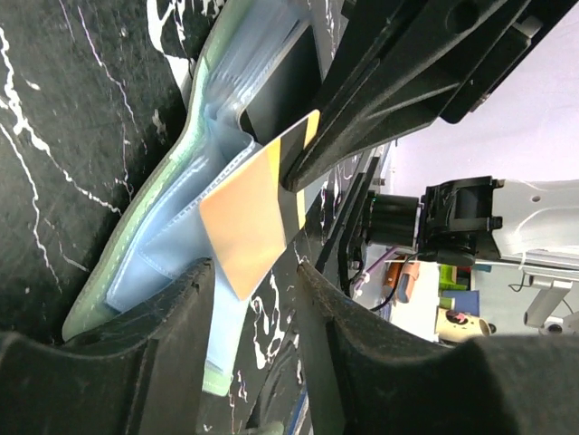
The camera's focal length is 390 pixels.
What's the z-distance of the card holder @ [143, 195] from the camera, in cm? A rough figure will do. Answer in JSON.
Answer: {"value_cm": 11}
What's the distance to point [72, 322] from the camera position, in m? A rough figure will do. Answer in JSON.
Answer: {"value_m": 0.10}
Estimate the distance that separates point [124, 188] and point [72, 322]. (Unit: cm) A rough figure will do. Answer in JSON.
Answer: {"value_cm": 4}
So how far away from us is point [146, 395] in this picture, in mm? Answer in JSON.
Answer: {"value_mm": 60}
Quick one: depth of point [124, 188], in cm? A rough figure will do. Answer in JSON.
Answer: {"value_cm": 11}
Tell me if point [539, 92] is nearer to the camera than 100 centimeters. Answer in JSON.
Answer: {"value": true}
